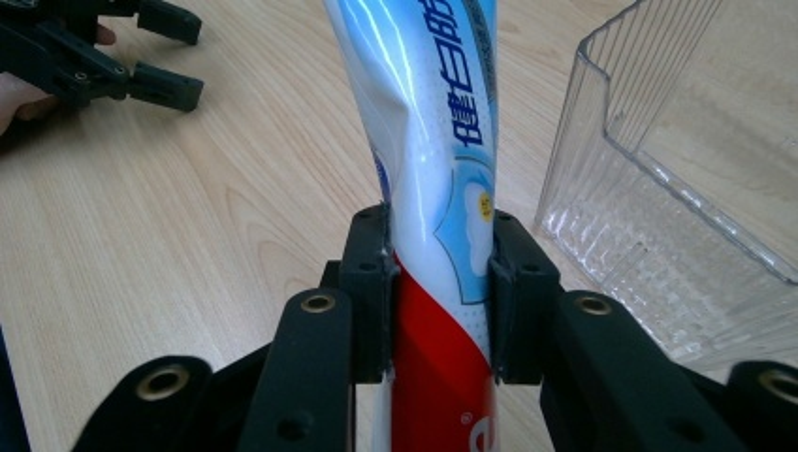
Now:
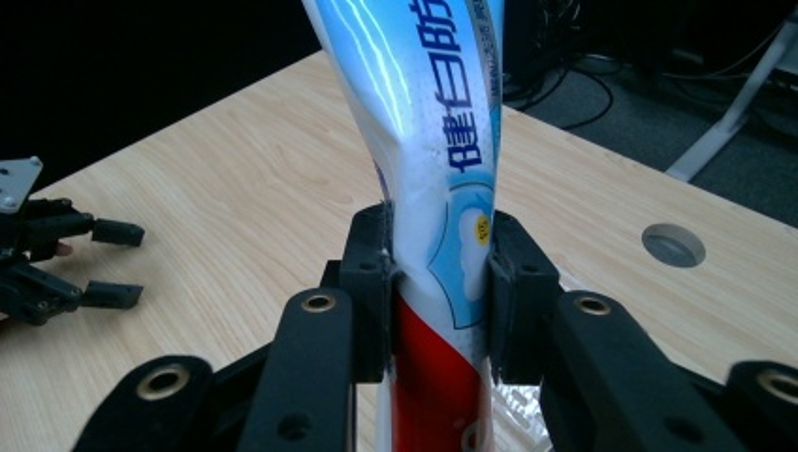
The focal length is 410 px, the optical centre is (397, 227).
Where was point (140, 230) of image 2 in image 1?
[196, 19]
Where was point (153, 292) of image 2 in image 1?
[215, 96]
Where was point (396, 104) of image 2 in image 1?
moved
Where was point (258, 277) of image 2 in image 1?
[347, 85]
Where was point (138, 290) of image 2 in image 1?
[197, 86]
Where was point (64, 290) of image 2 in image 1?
[107, 67]
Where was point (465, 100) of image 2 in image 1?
moved
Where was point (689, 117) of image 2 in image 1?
out of view
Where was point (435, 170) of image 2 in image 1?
moved
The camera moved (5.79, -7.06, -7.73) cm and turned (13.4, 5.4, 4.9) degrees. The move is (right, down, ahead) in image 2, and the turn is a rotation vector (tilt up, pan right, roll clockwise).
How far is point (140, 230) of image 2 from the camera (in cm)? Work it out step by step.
In image 1: (196, 19)
Lens distortion: small
Corrected for the turn = (196, 19) rotated by (-13.4, -5.4, -4.9) degrees = (152, 139)
Shift in y = 139 − 230 = -91 px
Pixels from centre = 139 − 227 = -88 px
Depth = (focal length × move down − pixels from centre × move ahead) ÷ shift = (410 × (-7.06) − (-88) × (-7.73)) ÷ (-91) = (-2894.6 − 680.24) ÷ (-91) = -3574.84 ÷ (-91) = 39.3 cm
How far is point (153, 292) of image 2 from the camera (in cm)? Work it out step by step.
In image 1: (215, 96)
Lens distortion: small
Corrected for the turn = (215, 96) rotated by (-13.4, -5.4, -4.9) degrees = (169, 210)
Shift in y = 210 − 292 = -82 px
Pixels from centre = 210 − 227 = -17 px
Depth = (focal length × move down − pixels from centre × move ahead) ÷ shift = (410 × (-7.06) − (-17) × (-7.73)) ÷ (-82) = (-2894.6 − 131.41) ÷ (-82) = -3026.01 ÷ (-82) = 36.9 cm
